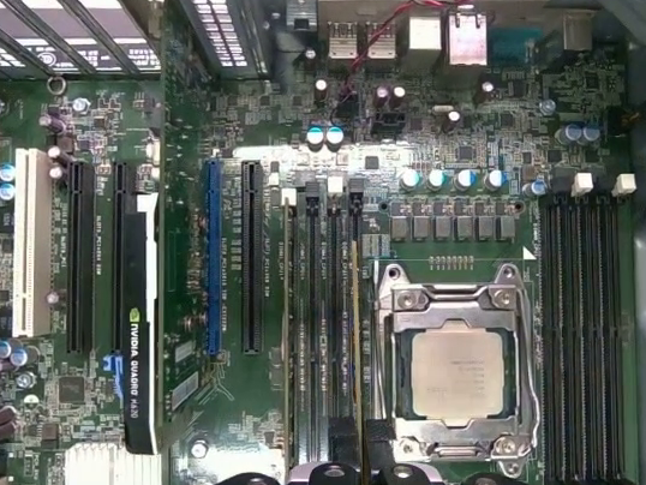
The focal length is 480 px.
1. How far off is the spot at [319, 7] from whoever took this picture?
20.8 centimetres.
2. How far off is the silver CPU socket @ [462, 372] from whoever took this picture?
21.9 centimetres.
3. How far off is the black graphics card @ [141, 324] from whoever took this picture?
15.9 centimetres.
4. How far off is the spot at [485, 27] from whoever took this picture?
20.9 centimetres.
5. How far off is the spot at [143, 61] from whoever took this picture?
22.0 centimetres.
